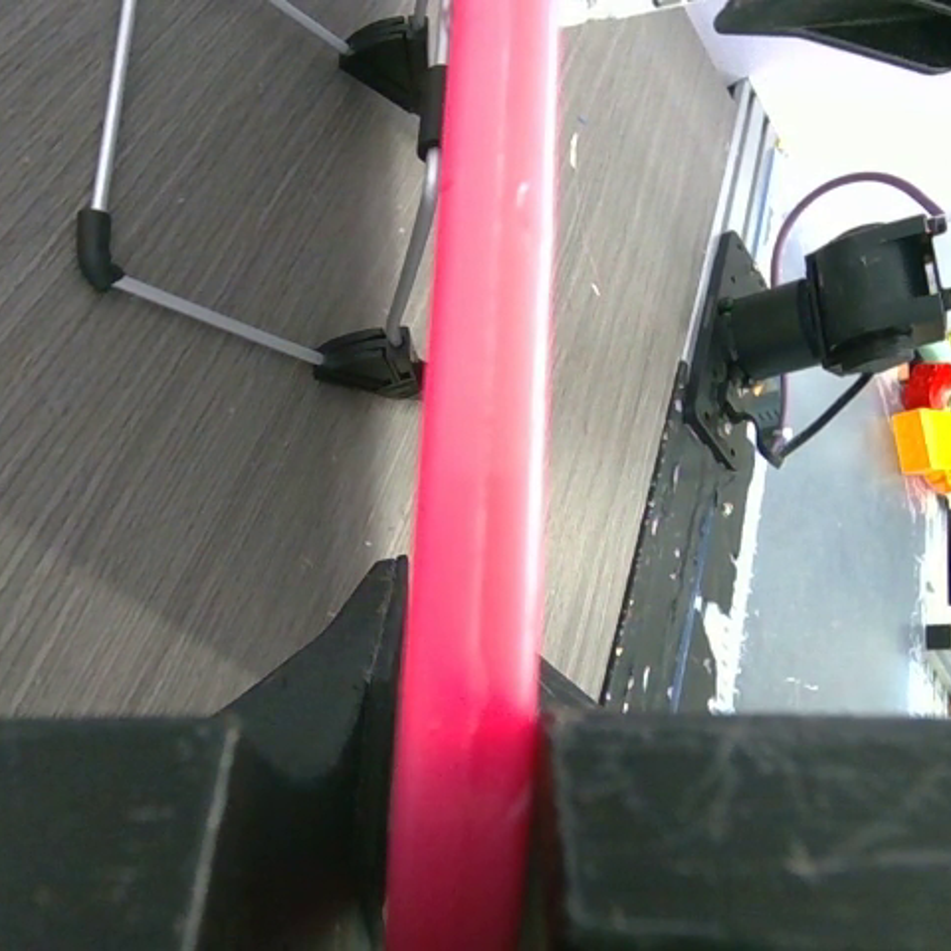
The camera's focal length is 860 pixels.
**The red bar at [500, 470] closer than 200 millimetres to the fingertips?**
yep

